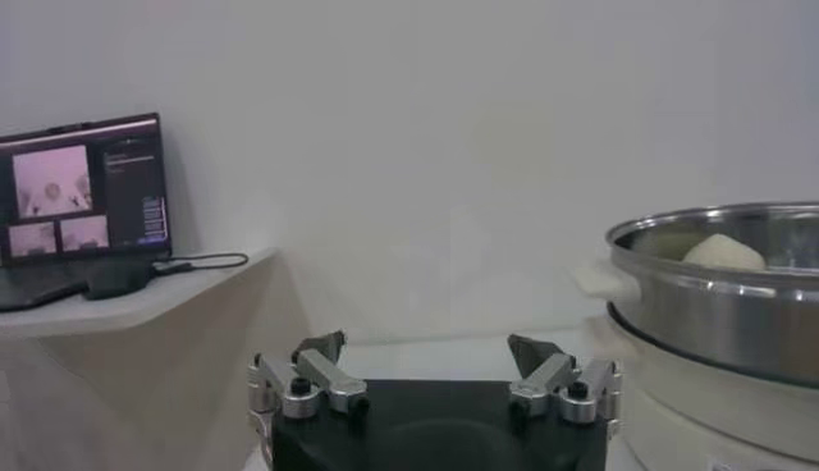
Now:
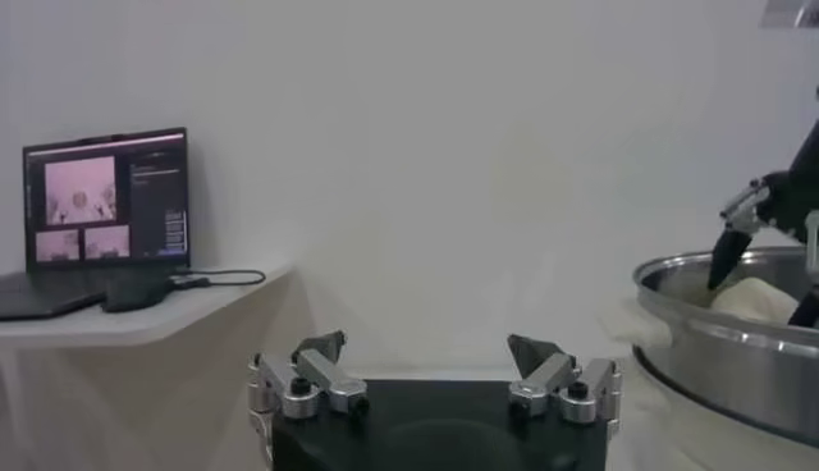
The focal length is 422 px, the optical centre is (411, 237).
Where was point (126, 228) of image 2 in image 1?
[103, 218]
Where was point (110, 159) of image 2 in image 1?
[81, 148]
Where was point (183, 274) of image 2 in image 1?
[165, 261]
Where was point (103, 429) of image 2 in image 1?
[95, 420]
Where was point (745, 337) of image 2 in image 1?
[710, 285]
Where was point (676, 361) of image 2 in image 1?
[645, 312]
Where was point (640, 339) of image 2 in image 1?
[612, 295]
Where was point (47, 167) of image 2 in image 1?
[16, 158]
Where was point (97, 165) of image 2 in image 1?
[69, 155]
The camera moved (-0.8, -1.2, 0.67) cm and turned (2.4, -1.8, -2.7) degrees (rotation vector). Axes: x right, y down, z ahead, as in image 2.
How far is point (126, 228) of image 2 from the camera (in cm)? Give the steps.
In image 1: (103, 218)
Lens distortion: small
Without the rotation = (103, 218) rotated by (-2.4, 1.8, 2.7) degrees = (124, 222)
Shift in y = 222 − 228 = -6 px, too small to triangulate
Depth ≈ 76.7 cm
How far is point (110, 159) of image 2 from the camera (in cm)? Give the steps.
In image 1: (81, 148)
Lens distortion: small
Without the rotation = (81, 148) rotated by (-2.4, 1.8, 2.7) degrees = (108, 154)
Shift in y = 154 − 159 = -5 px, too small to triangulate
Depth ≈ 77.6 cm
